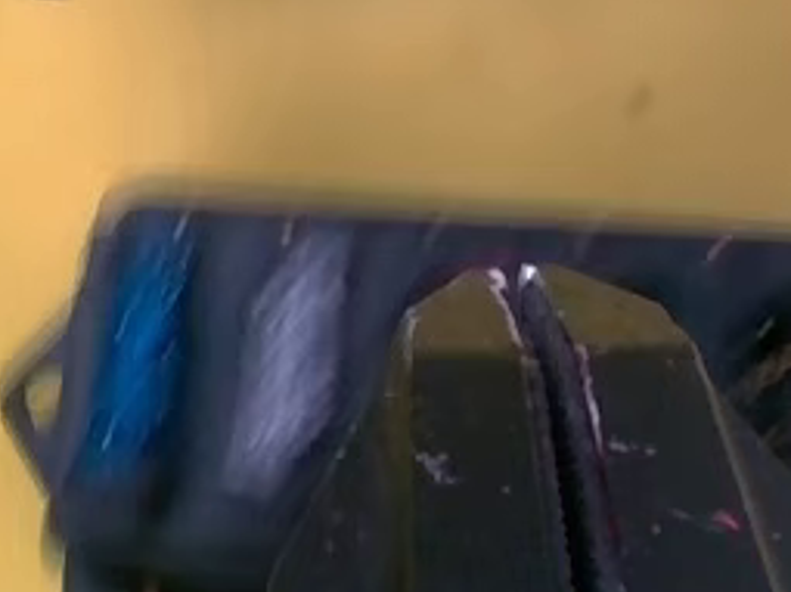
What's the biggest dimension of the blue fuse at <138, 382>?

2.7 cm

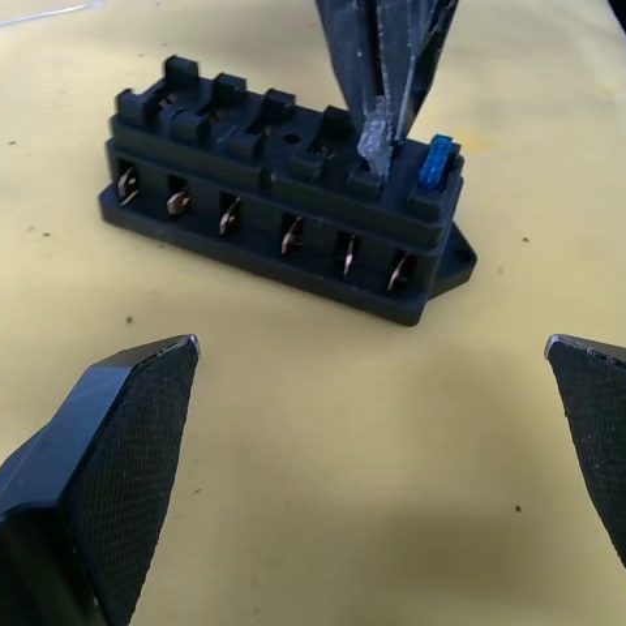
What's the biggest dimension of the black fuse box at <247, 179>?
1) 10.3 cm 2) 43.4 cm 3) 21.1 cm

1) 10.3 cm

